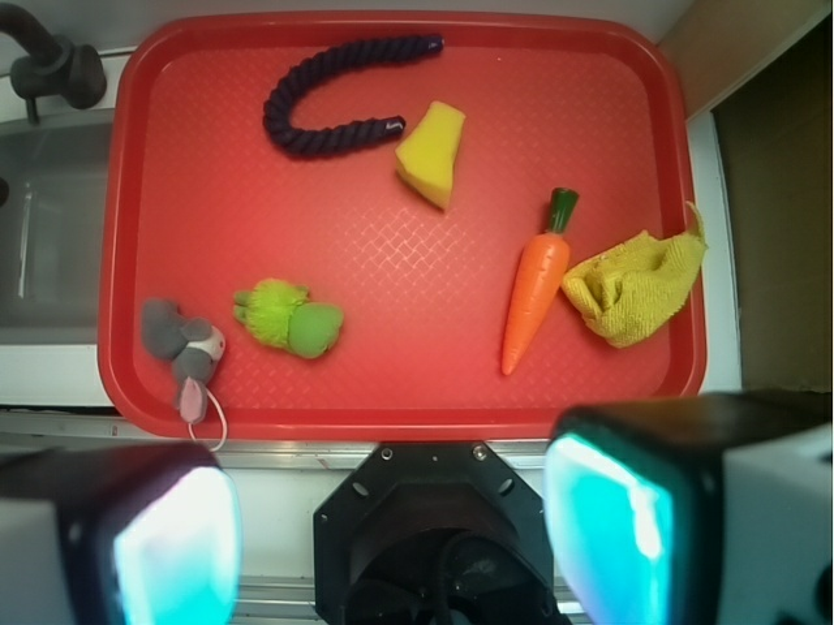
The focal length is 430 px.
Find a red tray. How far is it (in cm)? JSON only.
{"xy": [391, 410], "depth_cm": 28.8}
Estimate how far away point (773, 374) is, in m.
0.279
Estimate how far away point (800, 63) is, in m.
0.232
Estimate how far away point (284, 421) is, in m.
0.278
